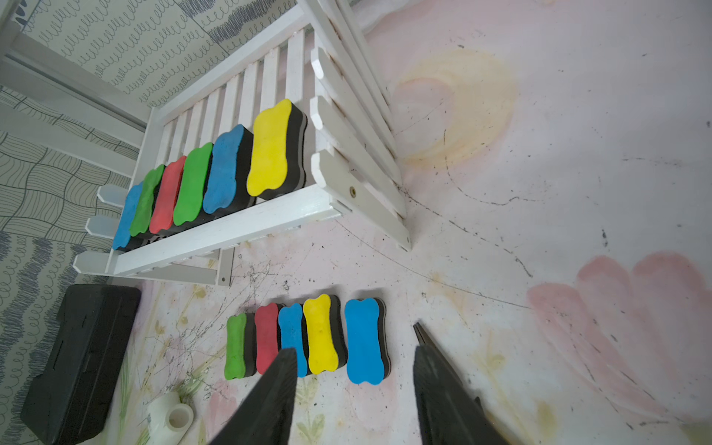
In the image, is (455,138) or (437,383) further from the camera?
(455,138)

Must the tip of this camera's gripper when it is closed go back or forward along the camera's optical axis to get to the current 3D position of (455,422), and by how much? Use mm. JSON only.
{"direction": "back", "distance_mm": 34}

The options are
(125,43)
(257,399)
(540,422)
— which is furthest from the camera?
(125,43)

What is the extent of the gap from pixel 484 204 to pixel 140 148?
0.410 m

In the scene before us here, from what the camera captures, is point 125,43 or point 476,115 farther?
point 125,43

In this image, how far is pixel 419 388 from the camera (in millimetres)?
81

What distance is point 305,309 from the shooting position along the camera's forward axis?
0.282 meters

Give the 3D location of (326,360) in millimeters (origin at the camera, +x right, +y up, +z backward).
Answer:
(-26, -135, -252)

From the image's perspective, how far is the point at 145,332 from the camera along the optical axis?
0.456 meters

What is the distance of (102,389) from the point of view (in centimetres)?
43.5

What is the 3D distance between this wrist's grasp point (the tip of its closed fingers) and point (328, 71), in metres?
0.152

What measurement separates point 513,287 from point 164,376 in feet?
1.666

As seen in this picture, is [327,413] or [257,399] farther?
[327,413]

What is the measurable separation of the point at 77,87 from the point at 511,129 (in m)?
0.468

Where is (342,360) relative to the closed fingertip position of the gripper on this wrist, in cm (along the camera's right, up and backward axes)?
(-1.1, -8.3, -15.5)

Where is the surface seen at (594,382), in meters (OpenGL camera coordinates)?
(0.171, -0.109, -0.176)

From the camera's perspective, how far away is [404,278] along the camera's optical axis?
0.259 m

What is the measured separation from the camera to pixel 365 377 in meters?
0.230

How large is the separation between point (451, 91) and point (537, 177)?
135mm

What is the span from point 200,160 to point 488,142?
28.1 centimetres

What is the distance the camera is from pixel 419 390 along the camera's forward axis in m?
0.081

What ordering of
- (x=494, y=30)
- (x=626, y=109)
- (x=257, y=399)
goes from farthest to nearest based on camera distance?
(x=494, y=30) → (x=626, y=109) → (x=257, y=399)

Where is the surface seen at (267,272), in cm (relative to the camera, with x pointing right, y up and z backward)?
(-12.1, -7.2, -35.5)

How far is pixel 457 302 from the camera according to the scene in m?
0.230

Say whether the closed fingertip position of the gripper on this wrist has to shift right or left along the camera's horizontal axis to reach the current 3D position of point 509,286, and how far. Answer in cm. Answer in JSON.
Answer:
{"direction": "right", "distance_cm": 13.5}

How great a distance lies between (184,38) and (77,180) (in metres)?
0.417

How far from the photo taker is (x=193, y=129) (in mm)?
295
